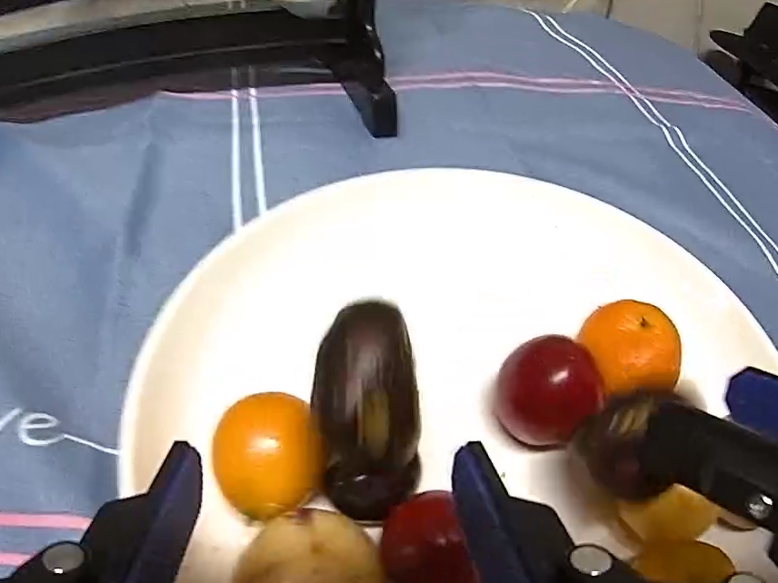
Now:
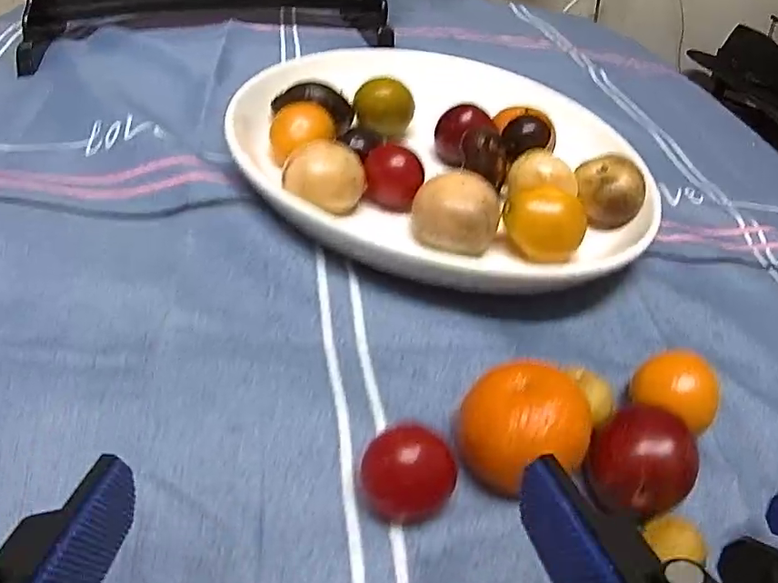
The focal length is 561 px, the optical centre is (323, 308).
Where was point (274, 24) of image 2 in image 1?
[224, 90]
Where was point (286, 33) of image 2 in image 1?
[241, 105]
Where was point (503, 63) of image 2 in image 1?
[553, 138]
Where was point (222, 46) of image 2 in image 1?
[144, 150]
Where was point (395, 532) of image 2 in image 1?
out of view
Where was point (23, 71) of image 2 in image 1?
out of view
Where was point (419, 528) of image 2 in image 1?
out of view
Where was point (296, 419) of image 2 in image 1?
out of view
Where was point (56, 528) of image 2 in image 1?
on the gripper
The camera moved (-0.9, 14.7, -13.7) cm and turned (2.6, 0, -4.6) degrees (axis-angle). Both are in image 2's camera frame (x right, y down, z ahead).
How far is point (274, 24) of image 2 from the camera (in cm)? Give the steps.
In image 1: (224, 90)
Lens distortion: too large to triangulate
Depth ≈ 52.8 cm
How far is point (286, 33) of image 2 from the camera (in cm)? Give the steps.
In image 1: (241, 105)
Lens distortion: too large to triangulate
Depth ≈ 51.0 cm
